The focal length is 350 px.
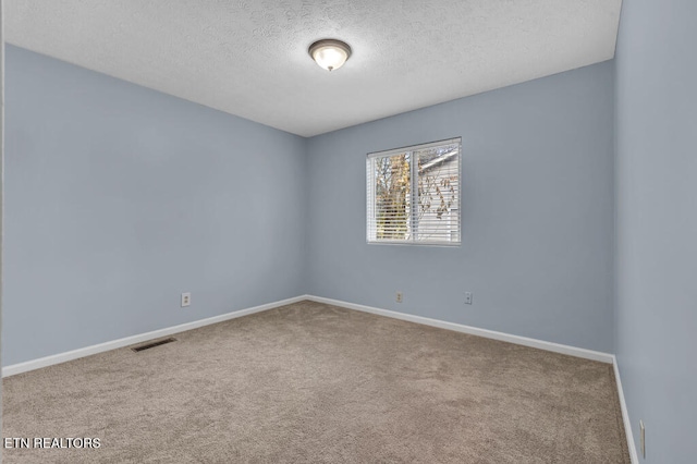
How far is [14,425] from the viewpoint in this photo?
2041mm

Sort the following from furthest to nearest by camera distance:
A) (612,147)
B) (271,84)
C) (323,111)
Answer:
(323,111)
(271,84)
(612,147)

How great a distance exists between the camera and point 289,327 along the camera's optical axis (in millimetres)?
3965

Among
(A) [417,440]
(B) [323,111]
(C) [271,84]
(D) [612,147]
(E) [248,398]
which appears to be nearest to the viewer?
(A) [417,440]

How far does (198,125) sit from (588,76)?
3.86 metres

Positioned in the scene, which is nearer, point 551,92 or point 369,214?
point 551,92

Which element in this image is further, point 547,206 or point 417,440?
point 547,206

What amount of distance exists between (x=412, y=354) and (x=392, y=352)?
176 millimetres

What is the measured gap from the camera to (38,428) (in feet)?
6.59

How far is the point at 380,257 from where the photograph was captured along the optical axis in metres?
4.47

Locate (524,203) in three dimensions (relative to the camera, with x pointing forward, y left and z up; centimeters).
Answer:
(336, -168, 27)

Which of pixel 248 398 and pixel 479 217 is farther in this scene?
pixel 479 217

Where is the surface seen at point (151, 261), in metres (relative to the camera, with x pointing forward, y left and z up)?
(3.57, 1.99, -0.30)

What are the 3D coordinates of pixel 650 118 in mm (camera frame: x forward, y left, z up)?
(1375, -1179, 444)

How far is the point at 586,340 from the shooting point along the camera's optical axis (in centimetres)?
302

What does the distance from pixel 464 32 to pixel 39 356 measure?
13.6ft

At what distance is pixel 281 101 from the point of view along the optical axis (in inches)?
154

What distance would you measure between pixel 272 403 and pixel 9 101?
3006 mm

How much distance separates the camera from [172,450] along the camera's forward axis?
184 cm

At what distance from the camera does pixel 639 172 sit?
164 centimetres

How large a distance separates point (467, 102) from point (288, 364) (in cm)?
313

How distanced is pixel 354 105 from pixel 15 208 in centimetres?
319

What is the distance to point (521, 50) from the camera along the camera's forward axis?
280cm
